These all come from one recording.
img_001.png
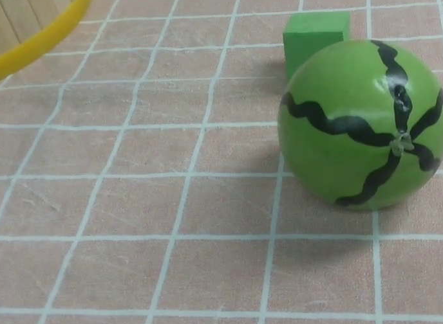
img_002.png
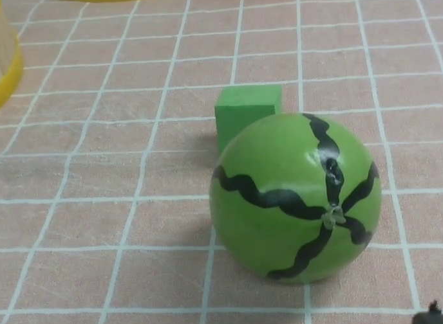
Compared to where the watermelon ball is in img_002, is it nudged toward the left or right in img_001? right
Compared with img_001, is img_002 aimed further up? yes
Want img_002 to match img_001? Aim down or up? down
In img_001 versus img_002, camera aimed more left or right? left
